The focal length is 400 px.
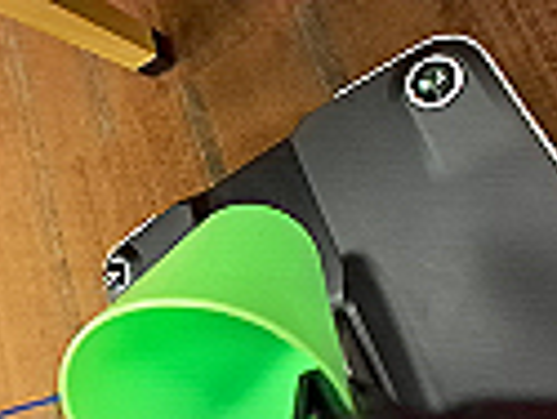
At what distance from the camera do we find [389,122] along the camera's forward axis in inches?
17.63

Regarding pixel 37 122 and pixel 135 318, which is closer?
pixel 135 318

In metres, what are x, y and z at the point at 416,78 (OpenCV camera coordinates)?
(0.145, -0.139, 0.428)

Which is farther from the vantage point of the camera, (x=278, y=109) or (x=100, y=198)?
(x=100, y=198)

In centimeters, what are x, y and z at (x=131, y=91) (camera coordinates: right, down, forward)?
(-38.2, -30.8, 103.5)

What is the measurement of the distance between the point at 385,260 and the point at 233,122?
0.550 metres

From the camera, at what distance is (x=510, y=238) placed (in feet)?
1.254

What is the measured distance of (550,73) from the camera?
0.607 meters

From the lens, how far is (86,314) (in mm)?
1114

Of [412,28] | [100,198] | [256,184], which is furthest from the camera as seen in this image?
[100,198]

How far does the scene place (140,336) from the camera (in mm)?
159

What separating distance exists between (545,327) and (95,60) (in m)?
1.179

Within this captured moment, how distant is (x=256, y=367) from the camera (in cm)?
18.2

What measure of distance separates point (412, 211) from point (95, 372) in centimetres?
35.6

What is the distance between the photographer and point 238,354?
0.182m

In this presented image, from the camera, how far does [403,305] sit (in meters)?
0.418

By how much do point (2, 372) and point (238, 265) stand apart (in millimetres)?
1584

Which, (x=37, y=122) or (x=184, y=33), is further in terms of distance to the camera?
(x=37, y=122)

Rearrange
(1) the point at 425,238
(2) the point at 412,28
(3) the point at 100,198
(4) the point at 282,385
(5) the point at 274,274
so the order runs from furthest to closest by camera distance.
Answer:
1. (3) the point at 100,198
2. (2) the point at 412,28
3. (1) the point at 425,238
4. (4) the point at 282,385
5. (5) the point at 274,274

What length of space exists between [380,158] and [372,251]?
0.342 ft

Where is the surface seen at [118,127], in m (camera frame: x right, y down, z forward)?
(-0.427, -0.220, 1.059)

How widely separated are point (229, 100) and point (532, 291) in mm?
693

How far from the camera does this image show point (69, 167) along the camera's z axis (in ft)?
3.817
